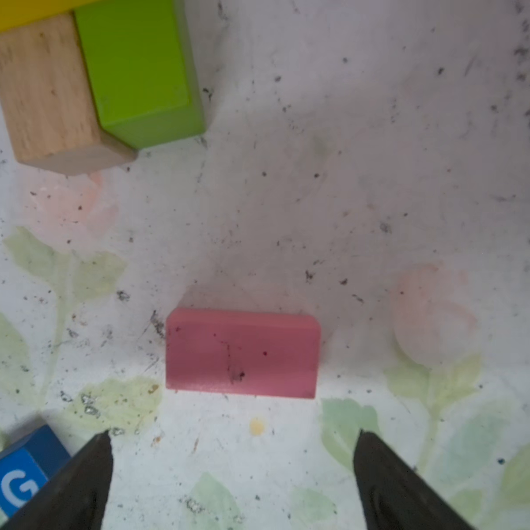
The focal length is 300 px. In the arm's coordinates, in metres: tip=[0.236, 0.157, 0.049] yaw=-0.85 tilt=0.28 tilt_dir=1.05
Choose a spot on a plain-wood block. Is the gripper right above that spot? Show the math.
Plain-wood block: pixel (61, 140)
Where the gripper would land: (236, 402)
Offset right in the image ≈ -0.053 m
Offset up in the image ≈ 0.089 m
Image right, in the arm's axes = (cos(yaw), sin(yaw)) = (cos(-0.85), sin(-0.85)) = (0.660, -0.751)
Image up, in the arm's axes = (-sin(yaw), cos(yaw)) = (0.751, 0.660)
Move = offset right × image right + offset up × image up = -0.053 × (0.660, -0.751) + 0.089 × (0.751, 0.660) = (0.032, 0.099) m
Target = tip + move = (0.236, 0.157) + (0.032, 0.099) = (0.268, 0.256) m
Length of the move = √(0.032² + 0.099²) = 0.104 m
Lined up (within 0.02 m)? 0.104 ≥ 0.02, so no
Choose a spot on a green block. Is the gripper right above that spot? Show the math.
Green block: pixel (134, 34)
Where the gripper would land: (236, 402)
Offset right in the image ≈ -0.028 m
Offset up in the image ≈ 0.115 m
Image right, in the arm's axes = (cos(yaw), sin(yaw)) = (cos(-0.85), sin(-0.85)) = (0.660, -0.751)
Image up, in the arm's axes = (-sin(yaw), cos(yaw)) = (0.751, 0.660)
Move = offset right × image right + offset up × image up = -0.028 × (0.660, -0.751) + 0.115 × (0.751, 0.660) = (0.068, 0.097) m
Target = tip + move = (0.236, 0.157) + (0.068, 0.097) = (0.304, 0.254) m
Length of the move = √(0.068² + 0.097²) = 0.118 m
Lined up (within 0.02 m)? 0.118 ≥ 0.02, so no
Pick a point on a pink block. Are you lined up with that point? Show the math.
Pink block: pixel (231, 352)
Where the gripper would land: (236, 402)
Offset right in the image ≈ -0.003 m
Offset up in the image ≈ 0.020 m
Image right, in the arm's axes = (cos(yaw), sin(yaw)) = (cos(-0.85), sin(-0.85)) = (0.660, -0.751)
Image up, in the arm's axes = (-sin(yaw), cos(yaw)) = (0.751, 0.660)
Move = offset right × image right + offset up × image up = -0.003 × (0.660, -0.751) + 0.020 × (0.751, 0.660) = (0.013, 0.015) m
Target = tip + move = (0.236, 0.157) + (0.013, 0.015) = (0.249, 0.172) m
Length of the move = √(0.013² + 0.015²) = 0.01985 m
Lined up (within 0.02 m)? 0.01985 < 0.02, so yes
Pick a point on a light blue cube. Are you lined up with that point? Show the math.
Light blue cube: pixel (17, 473)
Where the gripper would land: (236, 402)
Offset right in the image ≈ -0.098 m
Offset up in the image ≈ -0.037 m
Image right, in the arm's axes = (cos(yaw), sin(yaw)) = (cos(-0.85), sin(-0.85)) = (0.660, -0.751)
Image up, in the arm's axes = (-sin(yaw), cos(yaw)) = (0.751, 0.660)
Move = offset right × image right + offset up × image up = -0.098 × (0.660, -0.751) + (-0.037) × (0.751, 0.660) = (-0.092, 0.049) m
Target = tip + move = (0.236, 0.157) + (-0.092, 0.049) = (0.144, 0.206) m
Length of the move = √((-0.092)² + 0.049²) = 0.104 m
Lined up (within 0.02 m)? 0.104 ≥ 0.02, so no
